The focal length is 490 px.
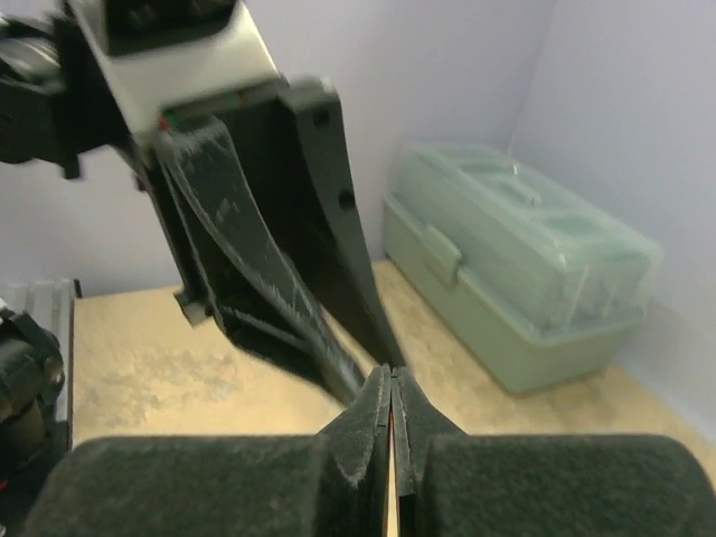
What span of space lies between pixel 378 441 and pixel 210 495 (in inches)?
2.20

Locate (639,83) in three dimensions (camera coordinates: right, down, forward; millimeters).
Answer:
(408, -269, 671)

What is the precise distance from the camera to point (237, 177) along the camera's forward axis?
0.168 meters

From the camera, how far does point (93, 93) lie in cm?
25.2

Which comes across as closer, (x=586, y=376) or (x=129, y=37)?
(x=129, y=37)

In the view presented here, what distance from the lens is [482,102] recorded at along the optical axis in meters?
0.842

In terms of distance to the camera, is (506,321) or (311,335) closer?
(311,335)

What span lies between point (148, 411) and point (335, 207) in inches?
18.00

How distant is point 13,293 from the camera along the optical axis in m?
0.683

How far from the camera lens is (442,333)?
72.3cm

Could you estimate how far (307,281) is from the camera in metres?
0.219

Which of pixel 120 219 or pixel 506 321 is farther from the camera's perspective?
pixel 120 219

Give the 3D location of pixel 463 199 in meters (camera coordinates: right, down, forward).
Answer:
(0.149, -0.096, 0.674)

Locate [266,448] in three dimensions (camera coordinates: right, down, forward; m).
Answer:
(-0.006, 0.013, 0.034)

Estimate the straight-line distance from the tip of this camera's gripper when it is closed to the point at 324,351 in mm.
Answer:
39

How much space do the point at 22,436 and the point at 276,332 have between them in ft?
1.257

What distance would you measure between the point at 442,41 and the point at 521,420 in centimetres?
57.4

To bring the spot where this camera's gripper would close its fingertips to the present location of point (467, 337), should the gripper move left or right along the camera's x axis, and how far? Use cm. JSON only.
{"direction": "right", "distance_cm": 14.6}

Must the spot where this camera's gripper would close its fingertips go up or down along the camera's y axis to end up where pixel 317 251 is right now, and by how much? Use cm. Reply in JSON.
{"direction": "up", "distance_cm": 3.5}

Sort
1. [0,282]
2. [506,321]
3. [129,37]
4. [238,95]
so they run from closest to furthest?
[129,37], [238,95], [506,321], [0,282]

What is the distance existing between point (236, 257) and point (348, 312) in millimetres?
53

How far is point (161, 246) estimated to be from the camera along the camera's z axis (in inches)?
29.24

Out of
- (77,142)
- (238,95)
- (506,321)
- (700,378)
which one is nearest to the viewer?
(238,95)

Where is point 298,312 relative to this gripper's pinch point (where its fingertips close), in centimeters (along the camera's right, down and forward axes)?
(-3.2, -1.2, 2.9)

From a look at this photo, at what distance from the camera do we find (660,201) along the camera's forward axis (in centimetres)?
65.7

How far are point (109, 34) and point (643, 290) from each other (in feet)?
2.116

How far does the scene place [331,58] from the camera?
702 mm
